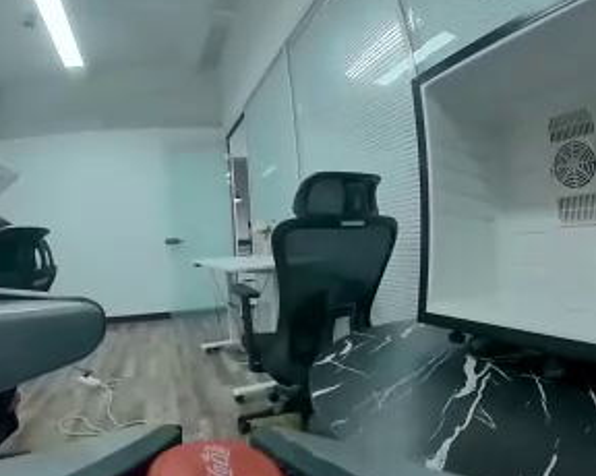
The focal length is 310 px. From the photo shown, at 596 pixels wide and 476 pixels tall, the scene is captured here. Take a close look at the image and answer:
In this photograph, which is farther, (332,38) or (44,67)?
(44,67)

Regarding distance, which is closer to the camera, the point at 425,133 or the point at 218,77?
the point at 425,133

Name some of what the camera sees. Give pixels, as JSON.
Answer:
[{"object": "white fridge", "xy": [565, 212]}]

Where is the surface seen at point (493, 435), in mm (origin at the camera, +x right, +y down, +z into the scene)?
(207, 188, 268)

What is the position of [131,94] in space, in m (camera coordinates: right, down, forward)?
(-2.078, -1.960, 3.568)

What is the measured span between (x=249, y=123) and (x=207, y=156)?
3.758 feet

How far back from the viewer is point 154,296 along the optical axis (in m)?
3.623

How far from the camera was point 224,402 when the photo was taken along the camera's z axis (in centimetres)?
165.2

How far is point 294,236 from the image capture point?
1.068m

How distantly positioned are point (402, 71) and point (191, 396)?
6.667 feet

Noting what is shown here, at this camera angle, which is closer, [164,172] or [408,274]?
[408,274]

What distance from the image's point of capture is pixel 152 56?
11.207 ft

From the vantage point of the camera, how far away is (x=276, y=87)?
2.424 m

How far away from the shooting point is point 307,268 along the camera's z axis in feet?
3.706

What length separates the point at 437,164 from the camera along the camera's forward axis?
0.574 meters

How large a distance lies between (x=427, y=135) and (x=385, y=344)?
39.4 centimetres

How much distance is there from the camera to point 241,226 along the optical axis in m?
4.081

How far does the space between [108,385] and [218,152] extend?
319.4cm
